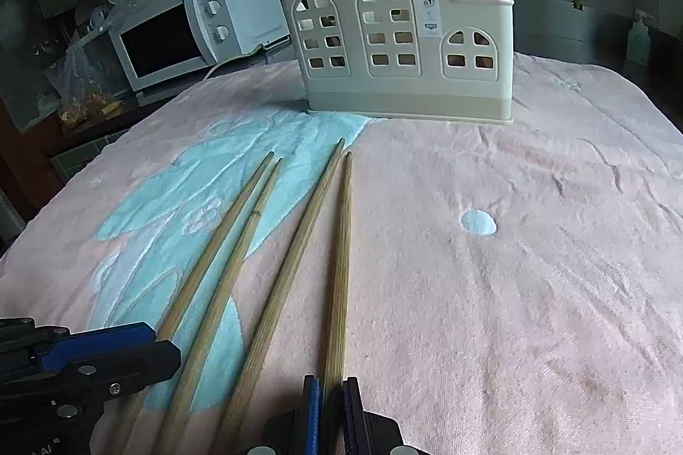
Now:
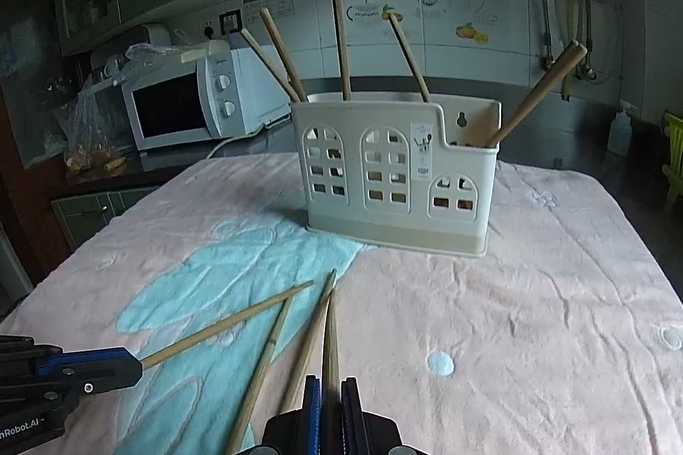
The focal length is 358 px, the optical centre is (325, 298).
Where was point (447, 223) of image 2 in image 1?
[466, 84]
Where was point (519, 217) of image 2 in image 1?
[544, 96]
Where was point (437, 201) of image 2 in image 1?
[452, 60]
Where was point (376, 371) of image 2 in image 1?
[396, 235]
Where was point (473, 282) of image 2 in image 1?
[504, 144]
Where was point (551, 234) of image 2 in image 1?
[582, 110]
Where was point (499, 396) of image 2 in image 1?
[558, 259]
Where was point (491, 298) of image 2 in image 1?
[528, 159]
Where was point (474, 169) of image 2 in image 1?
[490, 22]
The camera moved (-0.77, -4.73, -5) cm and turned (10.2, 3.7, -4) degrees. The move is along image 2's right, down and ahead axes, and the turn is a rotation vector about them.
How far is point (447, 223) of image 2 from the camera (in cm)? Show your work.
Match in image 1: (466, 84)
Lens distortion: too large to triangulate
Estimated depth ≈ 31.1 cm
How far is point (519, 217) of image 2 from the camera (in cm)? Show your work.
Match in image 1: (544, 96)
Lens distortion: too large to triangulate
Estimated depth ≈ 37.3 cm
